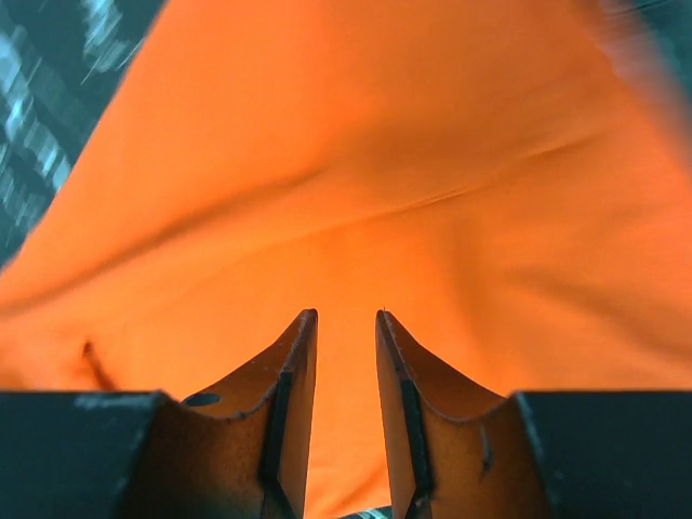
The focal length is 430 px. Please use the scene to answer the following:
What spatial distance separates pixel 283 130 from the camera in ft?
0.63

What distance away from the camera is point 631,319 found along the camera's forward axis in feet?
0.56

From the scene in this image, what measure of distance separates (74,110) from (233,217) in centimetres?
11.4

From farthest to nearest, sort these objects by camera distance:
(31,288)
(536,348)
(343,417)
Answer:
(31,288) → (343,417) → (536,348)

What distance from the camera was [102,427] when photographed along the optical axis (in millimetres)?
32

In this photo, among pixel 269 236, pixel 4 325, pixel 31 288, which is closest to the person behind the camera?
pixel 269 236

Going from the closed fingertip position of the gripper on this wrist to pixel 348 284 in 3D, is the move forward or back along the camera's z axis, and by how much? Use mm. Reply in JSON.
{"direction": "forward", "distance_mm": 73}

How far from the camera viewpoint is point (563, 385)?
20.1cm

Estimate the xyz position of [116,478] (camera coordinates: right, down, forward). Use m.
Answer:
(-0.017, 0.015, 0.030)

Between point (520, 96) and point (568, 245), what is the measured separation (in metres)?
0.06

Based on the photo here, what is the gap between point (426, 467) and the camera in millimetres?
58

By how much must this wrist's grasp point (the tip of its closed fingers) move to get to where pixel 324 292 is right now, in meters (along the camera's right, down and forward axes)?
(-0.012, -0.004, 0.082)

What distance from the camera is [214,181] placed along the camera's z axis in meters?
0.22

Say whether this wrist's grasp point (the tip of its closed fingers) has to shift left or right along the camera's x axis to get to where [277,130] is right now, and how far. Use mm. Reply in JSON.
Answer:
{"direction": "left", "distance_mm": 32}

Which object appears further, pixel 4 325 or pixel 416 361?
pixel 4 325

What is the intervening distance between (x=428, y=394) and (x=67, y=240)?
30.8cm

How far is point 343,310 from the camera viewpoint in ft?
0.76

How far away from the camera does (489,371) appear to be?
0.21 meters

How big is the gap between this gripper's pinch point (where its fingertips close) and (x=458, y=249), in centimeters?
6.9

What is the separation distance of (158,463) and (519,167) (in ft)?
0.53

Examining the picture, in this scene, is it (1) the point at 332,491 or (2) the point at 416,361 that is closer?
(2) the point at 416,361

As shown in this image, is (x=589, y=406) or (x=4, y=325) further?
(x=4, y=325)

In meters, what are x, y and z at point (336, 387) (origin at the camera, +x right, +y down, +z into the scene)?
(-0.008, 0.077, 0.263)

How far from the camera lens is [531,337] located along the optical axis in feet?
0.64

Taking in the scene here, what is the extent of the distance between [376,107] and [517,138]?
0.184ft

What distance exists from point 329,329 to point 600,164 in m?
0.15

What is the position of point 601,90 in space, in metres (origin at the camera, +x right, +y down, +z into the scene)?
(0.084, -0.058, 0.140)
